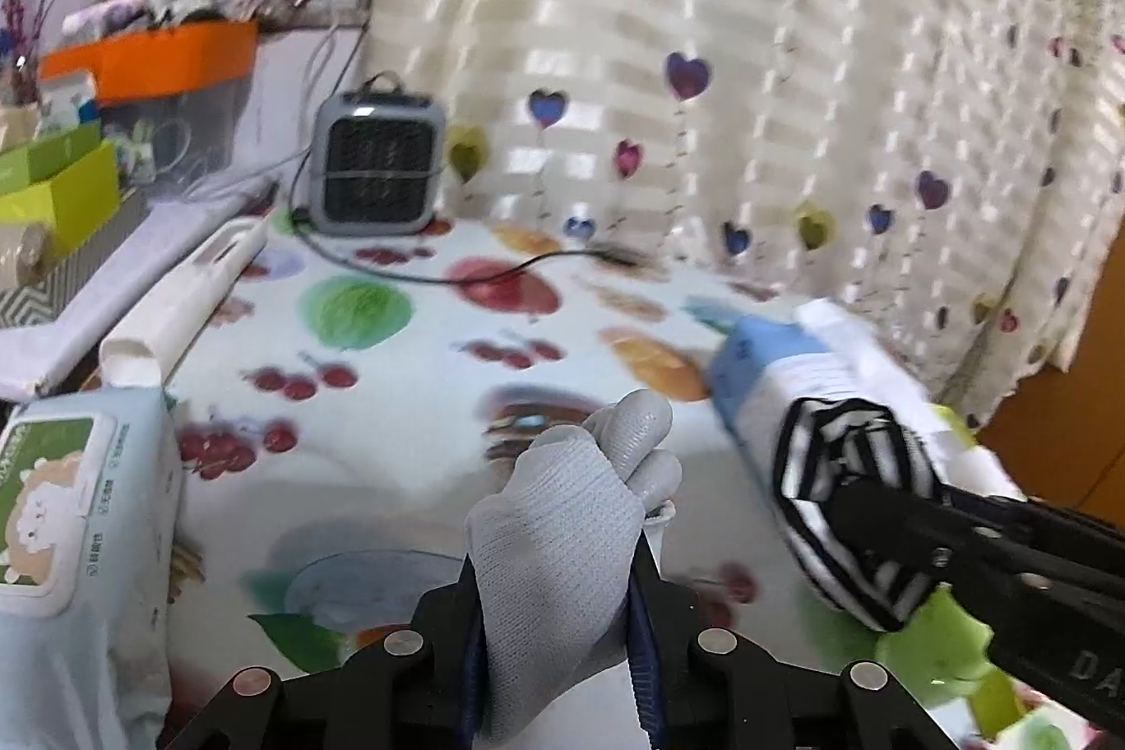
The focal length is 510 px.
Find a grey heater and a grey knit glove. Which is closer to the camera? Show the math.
Grey heater: pixel (379, 159), depth ≈ 37.4 cm
Grey knit glove: pixel (572, 480), depth ≈ 10.3 cm
Comparison: 10.3 < 37.4
Answer: grey knit glove
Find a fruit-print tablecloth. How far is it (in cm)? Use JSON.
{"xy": [391, 381], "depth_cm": 28.3}
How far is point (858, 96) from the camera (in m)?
0.50
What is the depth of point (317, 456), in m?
0.23
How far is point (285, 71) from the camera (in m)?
0.48
